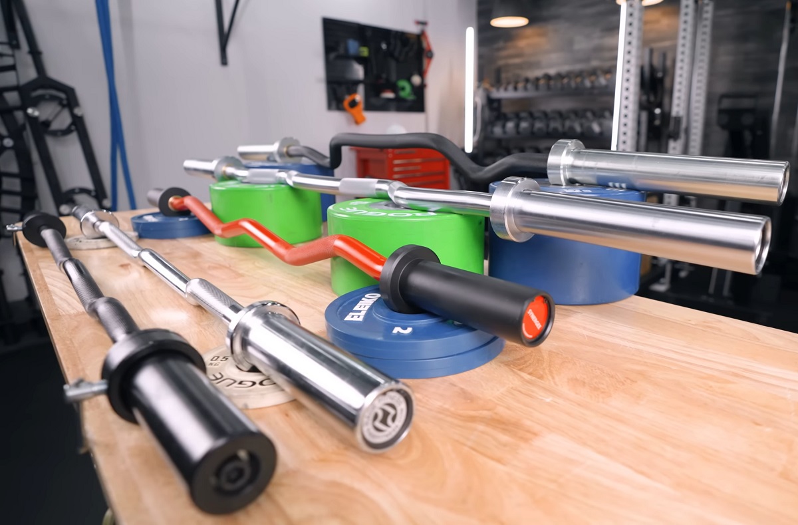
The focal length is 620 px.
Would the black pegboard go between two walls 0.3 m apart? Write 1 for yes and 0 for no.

0

